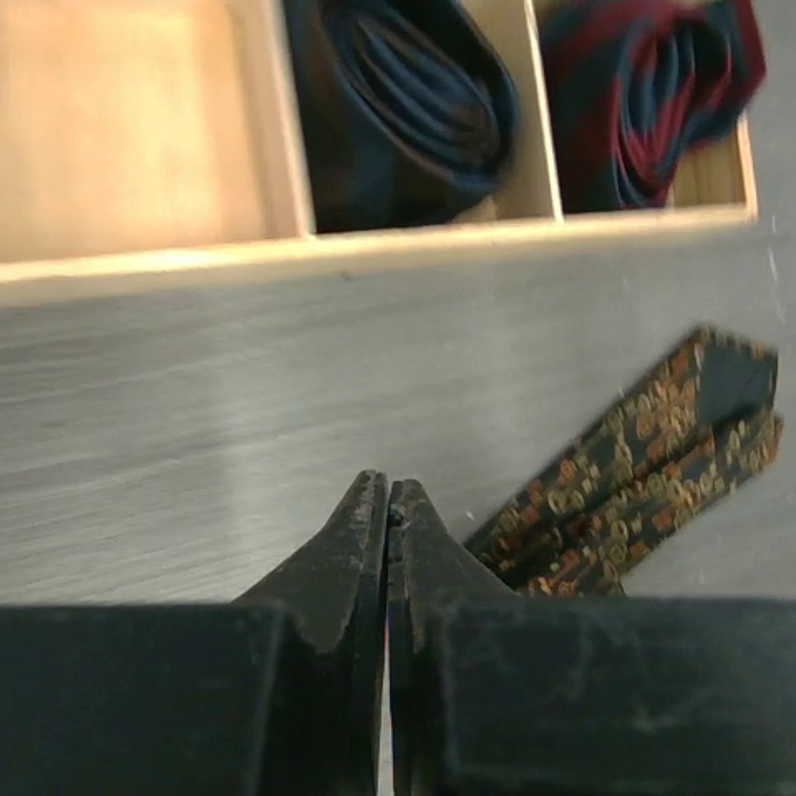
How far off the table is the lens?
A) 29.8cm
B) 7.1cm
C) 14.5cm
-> A
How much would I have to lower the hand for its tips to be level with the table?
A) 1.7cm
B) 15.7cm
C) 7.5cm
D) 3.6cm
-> B
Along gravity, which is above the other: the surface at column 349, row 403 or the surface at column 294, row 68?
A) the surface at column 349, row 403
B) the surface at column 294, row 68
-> B
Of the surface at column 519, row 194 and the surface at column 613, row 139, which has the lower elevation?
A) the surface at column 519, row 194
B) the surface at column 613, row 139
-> A
